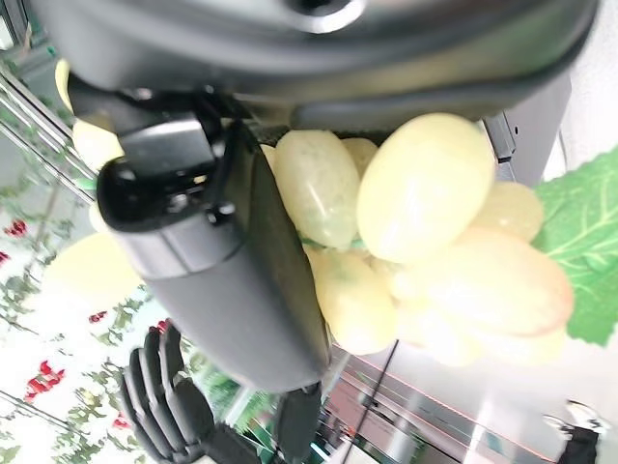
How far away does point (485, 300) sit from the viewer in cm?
7.2

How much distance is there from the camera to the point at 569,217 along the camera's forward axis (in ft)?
0.273

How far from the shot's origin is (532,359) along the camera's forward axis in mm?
72

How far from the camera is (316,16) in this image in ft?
0.140

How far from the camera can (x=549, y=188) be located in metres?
0.099

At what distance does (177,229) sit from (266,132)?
35 mm

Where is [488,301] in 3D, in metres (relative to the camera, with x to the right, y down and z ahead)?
(0.045, 0.015, 0.072)

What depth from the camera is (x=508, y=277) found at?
70mm

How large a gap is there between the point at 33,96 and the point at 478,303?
1.031 meters

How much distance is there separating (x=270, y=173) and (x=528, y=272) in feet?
0.218

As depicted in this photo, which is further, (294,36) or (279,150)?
(279,150)

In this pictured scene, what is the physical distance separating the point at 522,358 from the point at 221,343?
0.075 m

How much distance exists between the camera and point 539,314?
6.6 cm

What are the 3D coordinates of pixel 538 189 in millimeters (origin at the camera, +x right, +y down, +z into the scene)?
(79, -17, 99)

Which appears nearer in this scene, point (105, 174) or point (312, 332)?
point (105, 174)

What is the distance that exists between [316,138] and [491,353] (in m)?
0.072

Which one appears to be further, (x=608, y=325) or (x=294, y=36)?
(x=608, y=325)

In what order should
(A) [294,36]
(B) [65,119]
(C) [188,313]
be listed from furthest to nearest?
1. (B) [65,119]
2. (C) [188,313]
3. (A) [294,36]

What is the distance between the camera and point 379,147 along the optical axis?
7.1 cm

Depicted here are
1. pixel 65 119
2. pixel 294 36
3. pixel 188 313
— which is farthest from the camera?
pixel 65 119

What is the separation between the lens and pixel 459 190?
0.060 metres

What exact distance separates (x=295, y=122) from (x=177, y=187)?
0.029 metres

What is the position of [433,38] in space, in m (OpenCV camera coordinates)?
(0.019, -0.030, 0.044)
